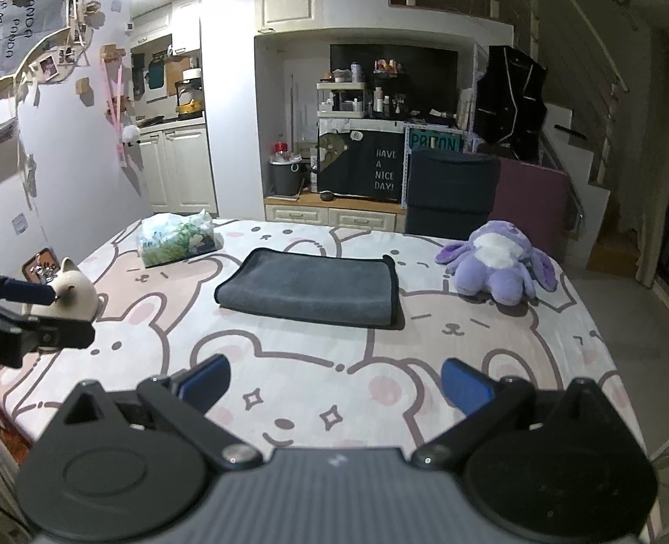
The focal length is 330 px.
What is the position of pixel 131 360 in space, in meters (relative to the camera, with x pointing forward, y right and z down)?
(0.426, -0.318, 0.135)

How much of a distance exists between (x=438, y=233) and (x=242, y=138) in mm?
1604

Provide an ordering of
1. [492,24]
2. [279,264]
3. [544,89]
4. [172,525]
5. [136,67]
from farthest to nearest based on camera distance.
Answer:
1. [136,67]
2. [544,89]
3. [492,24]
4. [279,264]
5. [172,525]

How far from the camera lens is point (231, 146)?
88.01 inches

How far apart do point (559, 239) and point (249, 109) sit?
243.8 centimetres

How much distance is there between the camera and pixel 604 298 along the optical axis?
1.73 m

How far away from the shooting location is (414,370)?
427mm

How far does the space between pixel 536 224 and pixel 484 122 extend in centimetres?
72.6

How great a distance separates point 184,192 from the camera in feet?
8.44

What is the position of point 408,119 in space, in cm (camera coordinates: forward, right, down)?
(203.6, 50.0, -104.6)

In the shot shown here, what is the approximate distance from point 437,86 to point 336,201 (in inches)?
46.58

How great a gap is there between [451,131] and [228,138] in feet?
5.18

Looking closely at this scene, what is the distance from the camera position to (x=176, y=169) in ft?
8.05

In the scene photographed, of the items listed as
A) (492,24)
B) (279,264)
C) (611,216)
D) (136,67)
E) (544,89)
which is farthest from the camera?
(136,67)

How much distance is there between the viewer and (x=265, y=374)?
42.1cm

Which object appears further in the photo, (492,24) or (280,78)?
(280,78)

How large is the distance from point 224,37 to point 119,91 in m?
1.24

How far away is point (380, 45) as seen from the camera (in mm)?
1994

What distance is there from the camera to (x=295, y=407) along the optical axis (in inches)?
14.83

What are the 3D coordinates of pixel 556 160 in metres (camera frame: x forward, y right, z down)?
(1.739, 1.488, -0.765)

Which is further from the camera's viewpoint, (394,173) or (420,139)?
(394,173)

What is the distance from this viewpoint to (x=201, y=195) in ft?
8.36

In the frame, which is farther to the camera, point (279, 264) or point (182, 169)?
point (182, 169)
